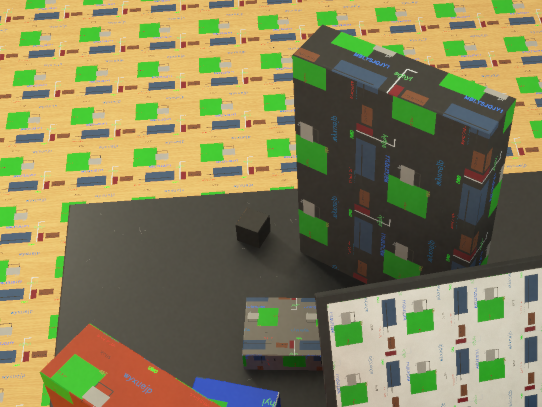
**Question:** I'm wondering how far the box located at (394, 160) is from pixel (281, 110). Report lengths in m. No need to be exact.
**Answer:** 1.7

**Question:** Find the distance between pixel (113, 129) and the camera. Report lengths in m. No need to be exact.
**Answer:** 2.7

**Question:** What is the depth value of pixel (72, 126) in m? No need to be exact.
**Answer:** 2.7

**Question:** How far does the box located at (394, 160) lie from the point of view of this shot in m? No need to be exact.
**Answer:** 1.0

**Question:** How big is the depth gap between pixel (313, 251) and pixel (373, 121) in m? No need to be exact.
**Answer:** 0.2

